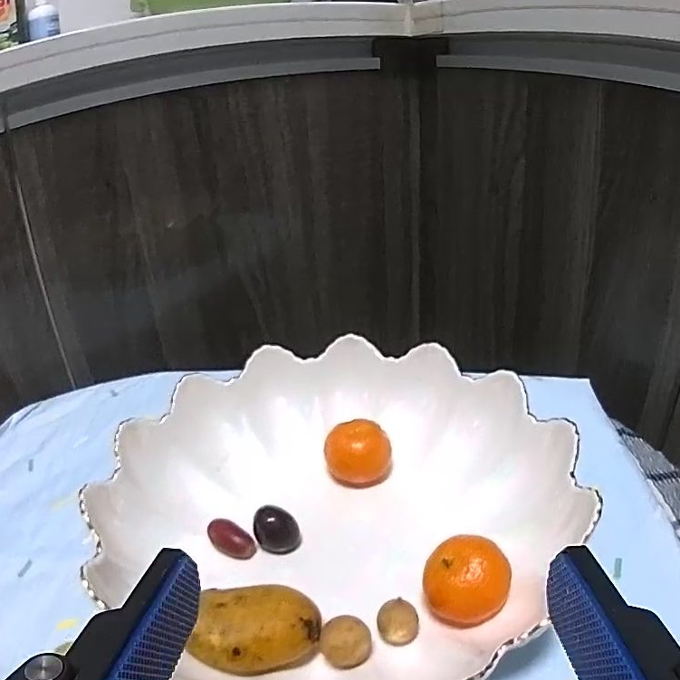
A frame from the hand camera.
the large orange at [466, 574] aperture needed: 4.4 centimeters
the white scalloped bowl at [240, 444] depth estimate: 38.7 centimeters
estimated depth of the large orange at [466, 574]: 26.1 centimeters
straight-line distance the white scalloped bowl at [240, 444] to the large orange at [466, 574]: 19.5 centimeters
